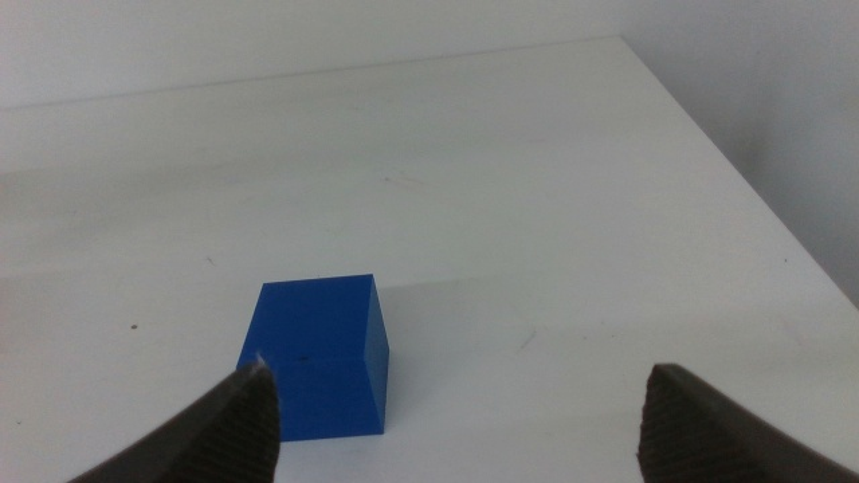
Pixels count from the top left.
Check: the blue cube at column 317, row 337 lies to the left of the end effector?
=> Yes.
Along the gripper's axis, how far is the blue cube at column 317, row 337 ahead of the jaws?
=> About 121 millimeters, forward only.
